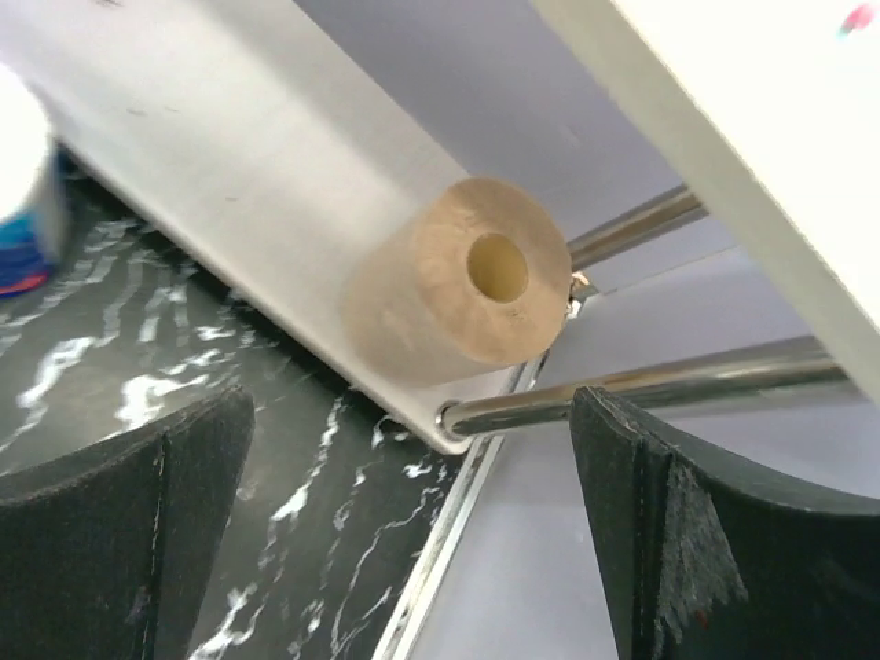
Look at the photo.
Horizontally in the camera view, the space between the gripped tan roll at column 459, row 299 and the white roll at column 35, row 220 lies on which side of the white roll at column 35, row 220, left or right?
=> right
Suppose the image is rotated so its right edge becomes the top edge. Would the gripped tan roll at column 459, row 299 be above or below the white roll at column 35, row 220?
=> above
